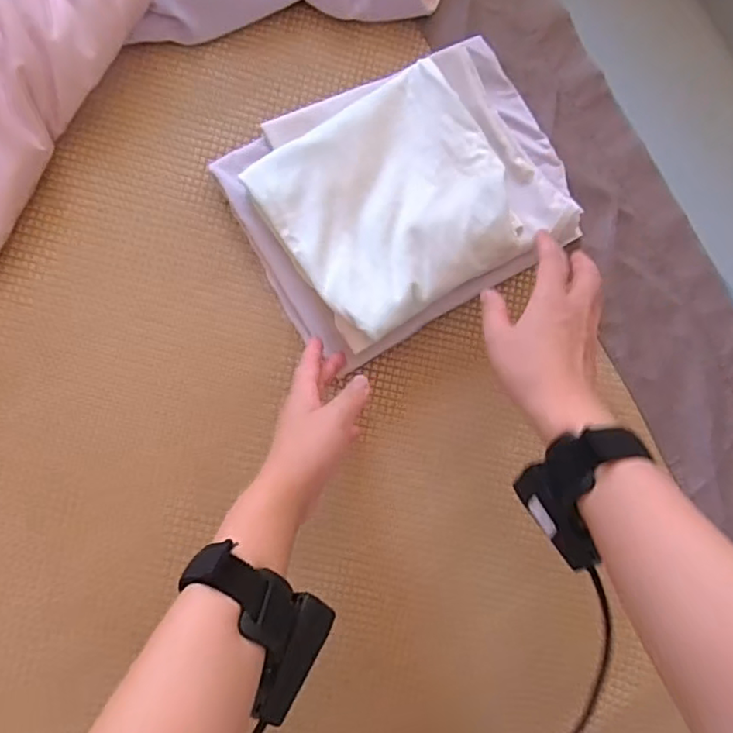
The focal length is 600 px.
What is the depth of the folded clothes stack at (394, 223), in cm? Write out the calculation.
Endpoints: (267, 278), (536, 120)
True size ≈ 25.1 cm
Size in the image = √((536 − 267)² + (278 − 120)²) = 312 px
Distance from the camera = focal length × true size ÷ size in the image = 600 × 25.1 ÷ 312 = 48.3 cm
